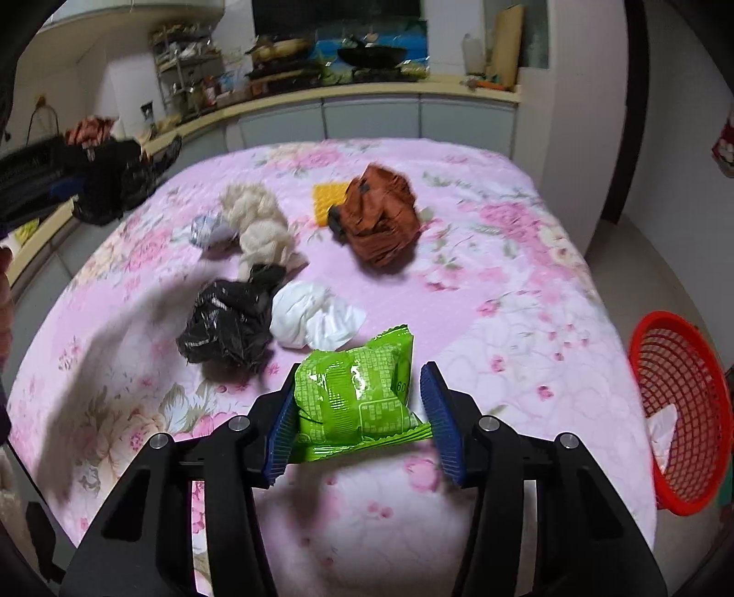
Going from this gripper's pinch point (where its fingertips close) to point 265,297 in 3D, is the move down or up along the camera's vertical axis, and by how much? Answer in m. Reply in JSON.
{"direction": "up", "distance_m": 0.039}

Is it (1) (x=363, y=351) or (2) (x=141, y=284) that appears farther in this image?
(2) (x=141, y=284)

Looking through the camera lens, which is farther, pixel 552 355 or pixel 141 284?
pixel 141 284

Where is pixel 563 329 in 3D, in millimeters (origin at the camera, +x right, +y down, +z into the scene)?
(127, 18, 147)

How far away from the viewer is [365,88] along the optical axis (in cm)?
81.6

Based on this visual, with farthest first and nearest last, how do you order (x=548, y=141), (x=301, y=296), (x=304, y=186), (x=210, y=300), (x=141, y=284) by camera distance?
(x=548, y=141) → (x=304, y=186) → (x=141, y=284) → (x=301, y=296) → (x=210, y=300)

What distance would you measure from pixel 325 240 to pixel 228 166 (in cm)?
32.6

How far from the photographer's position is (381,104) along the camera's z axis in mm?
853

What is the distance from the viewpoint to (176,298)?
205 millimetres

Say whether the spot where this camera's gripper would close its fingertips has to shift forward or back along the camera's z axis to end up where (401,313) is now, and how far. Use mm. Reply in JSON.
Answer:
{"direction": "forward", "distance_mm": 46}

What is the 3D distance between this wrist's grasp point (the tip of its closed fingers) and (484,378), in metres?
0.062

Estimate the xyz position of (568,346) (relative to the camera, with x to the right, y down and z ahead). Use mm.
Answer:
(125, 27, 139)

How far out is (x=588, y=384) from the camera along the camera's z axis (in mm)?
119

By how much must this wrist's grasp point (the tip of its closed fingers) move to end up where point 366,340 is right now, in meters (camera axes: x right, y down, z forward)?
(0.000, -0.014, 0.035)

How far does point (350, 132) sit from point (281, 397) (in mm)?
1090

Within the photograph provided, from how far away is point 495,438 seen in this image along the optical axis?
0.215 feet

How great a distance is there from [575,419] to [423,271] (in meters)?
0.142

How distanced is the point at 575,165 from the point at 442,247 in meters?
0.875

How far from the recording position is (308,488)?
10.5cm

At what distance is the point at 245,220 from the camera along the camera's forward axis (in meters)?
0.194

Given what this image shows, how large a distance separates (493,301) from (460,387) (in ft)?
0.222

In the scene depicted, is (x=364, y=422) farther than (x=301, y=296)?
No

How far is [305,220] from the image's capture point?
266mm

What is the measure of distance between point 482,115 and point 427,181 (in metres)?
0.847

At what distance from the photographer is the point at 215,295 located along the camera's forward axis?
136 mm

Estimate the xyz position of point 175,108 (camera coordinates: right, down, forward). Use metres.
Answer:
(-0.933, -0.955, 0.907)

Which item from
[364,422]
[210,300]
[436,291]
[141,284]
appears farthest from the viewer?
[141,284]
